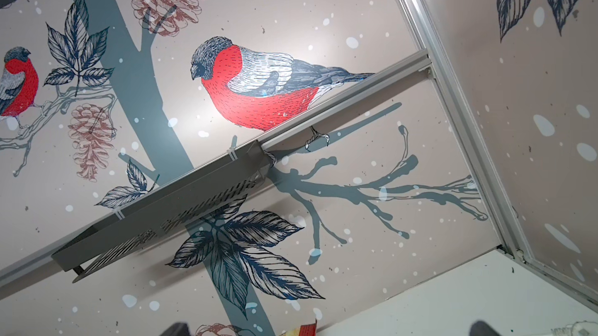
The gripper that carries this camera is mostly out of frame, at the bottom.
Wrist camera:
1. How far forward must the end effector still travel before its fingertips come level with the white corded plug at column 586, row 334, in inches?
6 inches
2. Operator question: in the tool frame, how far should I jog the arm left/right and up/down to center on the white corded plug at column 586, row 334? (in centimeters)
right by 30 centimeters, then down by 22 centimeters
